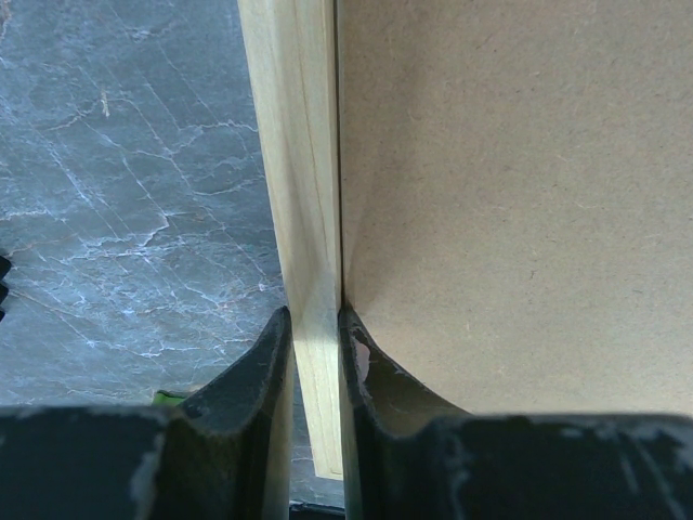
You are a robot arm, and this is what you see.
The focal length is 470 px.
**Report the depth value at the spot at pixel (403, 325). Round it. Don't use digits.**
sixteen centimetres

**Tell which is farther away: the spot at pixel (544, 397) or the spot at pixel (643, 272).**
the spot at pixel (544, 397)

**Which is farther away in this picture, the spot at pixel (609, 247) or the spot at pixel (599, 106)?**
the spot at pixel (609, 247)

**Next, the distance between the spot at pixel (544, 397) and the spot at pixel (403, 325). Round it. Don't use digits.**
seven centimetres

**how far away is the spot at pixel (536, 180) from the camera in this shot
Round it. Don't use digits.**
eleven centimetres

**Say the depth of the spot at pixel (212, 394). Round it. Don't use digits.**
eight centimetres

